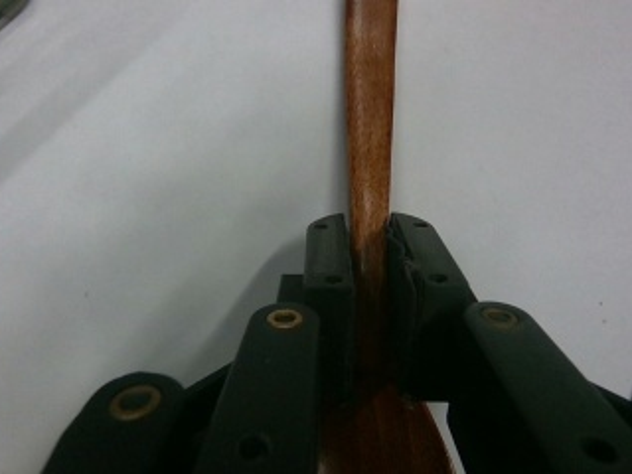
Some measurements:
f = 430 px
[INFO] the slim reddish-brown wooden utensil near (370, 127) observed depth: 10.6 cm
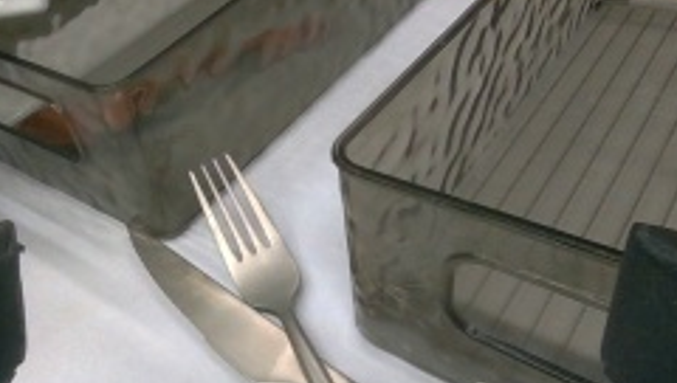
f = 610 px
[INFO] the point at (1, 74) observed depth: 23.1 cm
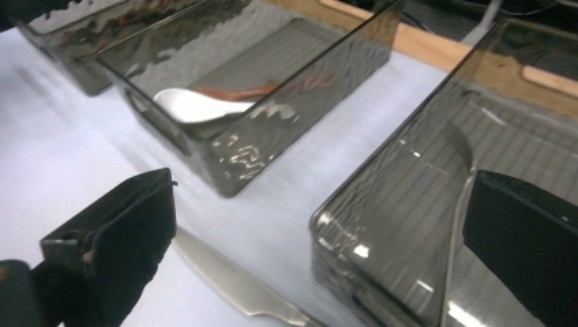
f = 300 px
[INFO] the metal fork near (457, 217) observed depth: 22.4 cm
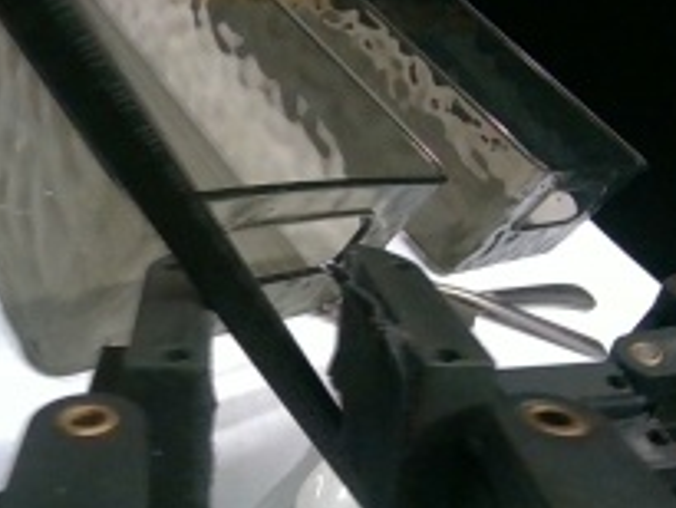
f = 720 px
[INFO] the stick near (173, 199) observed depth: 7.8 cm
